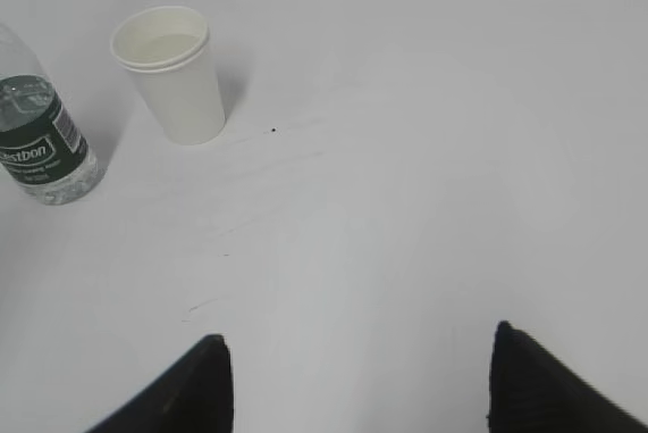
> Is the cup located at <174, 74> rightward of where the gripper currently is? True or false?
False.
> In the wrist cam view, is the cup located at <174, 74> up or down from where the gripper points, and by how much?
2.3 cm up.
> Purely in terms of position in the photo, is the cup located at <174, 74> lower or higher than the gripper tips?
Higher.
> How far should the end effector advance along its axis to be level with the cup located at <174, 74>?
32.4 cm.
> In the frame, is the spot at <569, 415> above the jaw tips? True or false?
False.
